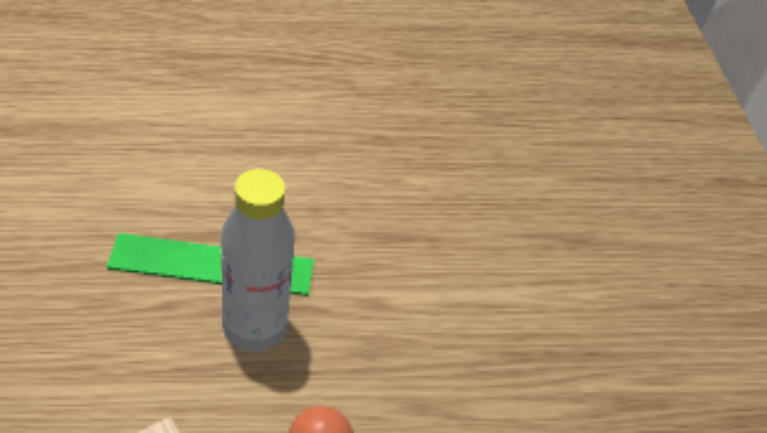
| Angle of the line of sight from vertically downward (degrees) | 44° |
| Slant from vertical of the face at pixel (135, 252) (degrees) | 90° |
